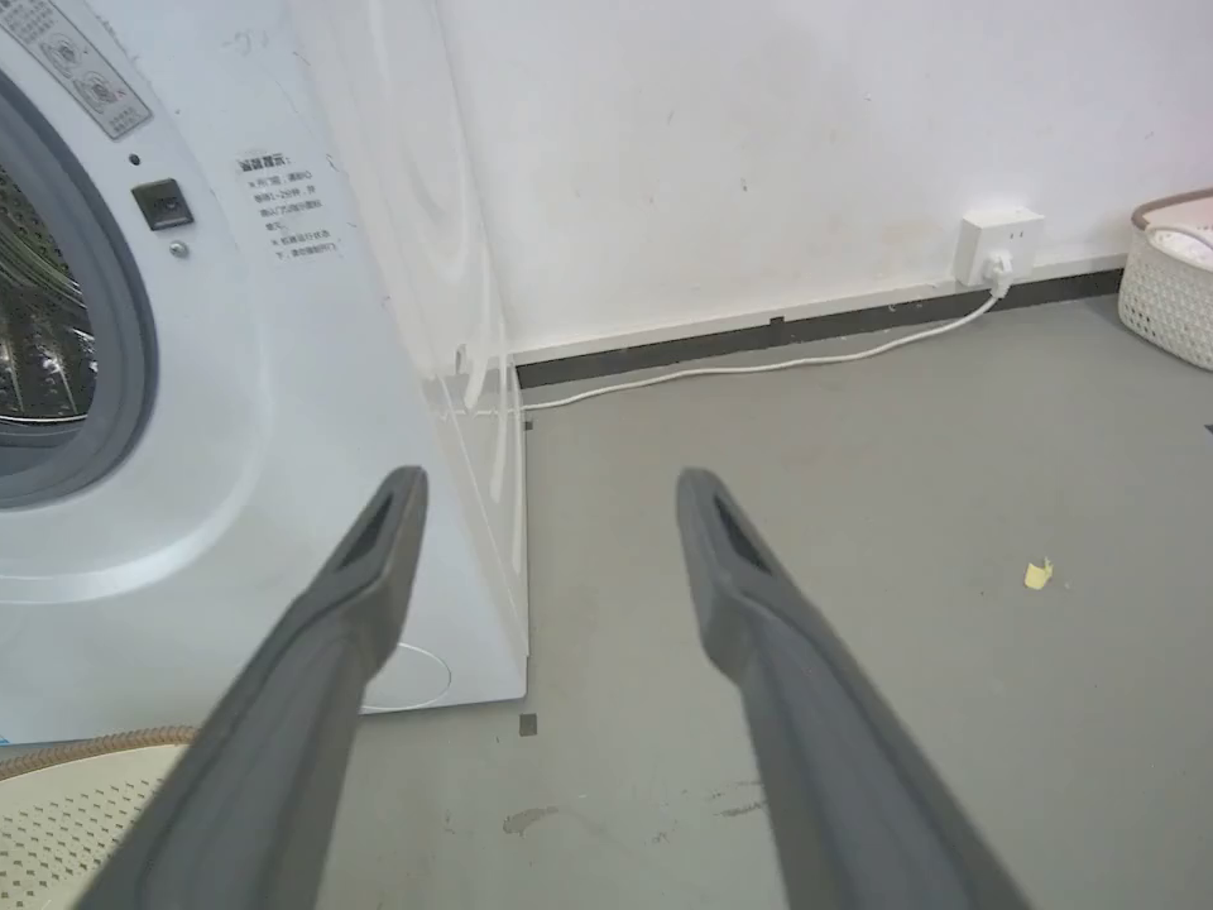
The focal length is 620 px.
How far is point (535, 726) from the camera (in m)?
0.565
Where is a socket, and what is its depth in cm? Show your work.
Position in the image: (996, 229)
Opposite edges: (958, 247), (1037, 247)
Span in the image = 1037 - 958 = 79 px
Actual span: about 10.5 cm
Distance from the camera = focal length * actual span / span in the image = 620 * 10.5 / 79 = 82.4 cm
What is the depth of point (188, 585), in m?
0.447
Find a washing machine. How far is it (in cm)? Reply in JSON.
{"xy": [47, 501], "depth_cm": 42.5}
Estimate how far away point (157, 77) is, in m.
0.250
